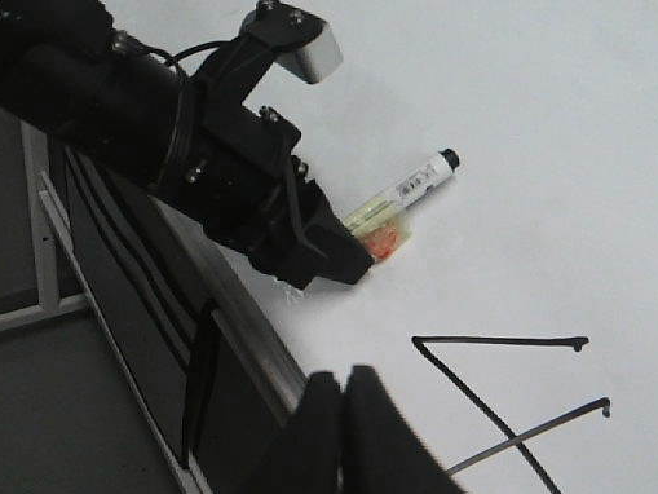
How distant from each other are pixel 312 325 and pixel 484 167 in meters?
0.143

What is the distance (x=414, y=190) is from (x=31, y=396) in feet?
3.787

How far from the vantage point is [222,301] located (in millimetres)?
419

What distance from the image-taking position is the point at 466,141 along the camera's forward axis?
0.393m

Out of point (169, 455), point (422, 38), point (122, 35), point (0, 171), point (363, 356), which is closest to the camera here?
point (122, 35)

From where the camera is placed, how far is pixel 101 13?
262mm

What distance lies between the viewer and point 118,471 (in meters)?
1.176

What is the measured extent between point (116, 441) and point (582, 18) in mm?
1107

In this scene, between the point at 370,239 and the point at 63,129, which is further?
the point at 370,239

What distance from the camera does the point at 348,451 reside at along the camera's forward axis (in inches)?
3.57

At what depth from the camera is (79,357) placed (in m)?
1.312

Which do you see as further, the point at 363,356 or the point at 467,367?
the point at 363,356

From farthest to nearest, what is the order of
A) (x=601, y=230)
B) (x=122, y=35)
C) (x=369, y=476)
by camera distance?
(x=601, y=230) → (x=122, y=35) → (x=369, y=476)

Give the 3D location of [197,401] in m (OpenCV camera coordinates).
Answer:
(-0.138, 0.162, 0.670)

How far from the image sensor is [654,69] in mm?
359

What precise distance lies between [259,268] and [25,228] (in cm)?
97.7

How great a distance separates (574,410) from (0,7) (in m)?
0.303

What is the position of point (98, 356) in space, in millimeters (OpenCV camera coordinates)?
(-464, 221, 1303)

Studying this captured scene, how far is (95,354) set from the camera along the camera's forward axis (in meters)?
1.307

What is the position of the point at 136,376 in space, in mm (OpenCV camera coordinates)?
(-248, 167, 828)

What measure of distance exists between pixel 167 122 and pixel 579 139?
0.230 meters

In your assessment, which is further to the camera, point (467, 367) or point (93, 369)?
point (93, 369)

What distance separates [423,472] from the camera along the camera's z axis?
79 mm
